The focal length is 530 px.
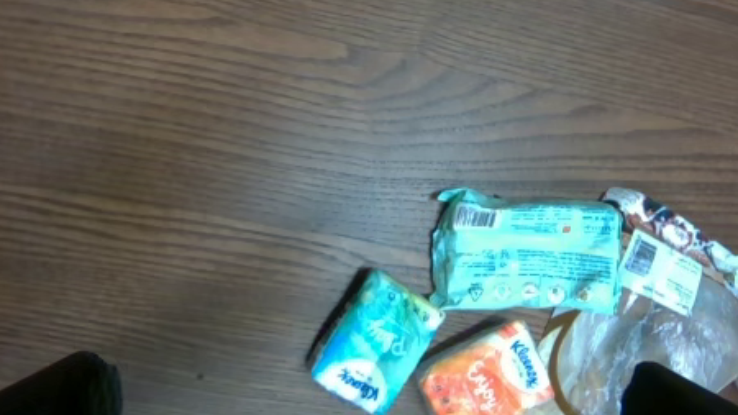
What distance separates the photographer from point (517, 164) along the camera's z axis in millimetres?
360

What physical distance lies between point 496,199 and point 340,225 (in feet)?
0.33

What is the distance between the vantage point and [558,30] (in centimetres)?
36.7

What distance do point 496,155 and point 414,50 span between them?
8.8 centimetres

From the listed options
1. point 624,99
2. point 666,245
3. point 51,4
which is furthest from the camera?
point 624,99

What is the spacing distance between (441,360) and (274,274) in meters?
0.12

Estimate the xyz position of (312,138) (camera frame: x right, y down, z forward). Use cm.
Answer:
(-3.6, -4.4, 33.5)

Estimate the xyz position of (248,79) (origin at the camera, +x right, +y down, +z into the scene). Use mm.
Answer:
(-75, -80, 329)

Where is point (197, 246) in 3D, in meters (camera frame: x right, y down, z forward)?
(-0.104, 0.024, 0.323)

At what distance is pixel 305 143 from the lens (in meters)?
0.34

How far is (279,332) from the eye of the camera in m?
0.33

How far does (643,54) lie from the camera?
1.241ft

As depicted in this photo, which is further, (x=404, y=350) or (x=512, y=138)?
(x=512, y=138)

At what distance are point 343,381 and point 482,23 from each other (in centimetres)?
24.7

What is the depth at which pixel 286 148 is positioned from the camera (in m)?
0.33

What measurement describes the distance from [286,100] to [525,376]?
0.739ft

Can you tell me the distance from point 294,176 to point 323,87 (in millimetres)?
59

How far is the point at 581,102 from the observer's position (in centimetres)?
36.9

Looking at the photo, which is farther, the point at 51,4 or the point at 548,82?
the point at 548,82

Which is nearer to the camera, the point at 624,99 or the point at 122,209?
the point at 122,209

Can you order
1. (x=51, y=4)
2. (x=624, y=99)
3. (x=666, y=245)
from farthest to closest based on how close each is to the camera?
(x=624, y=99) → (x=666, y=245) → (x=51, y=4)

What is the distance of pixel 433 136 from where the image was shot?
0.35 metres

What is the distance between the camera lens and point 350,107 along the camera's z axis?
340mm
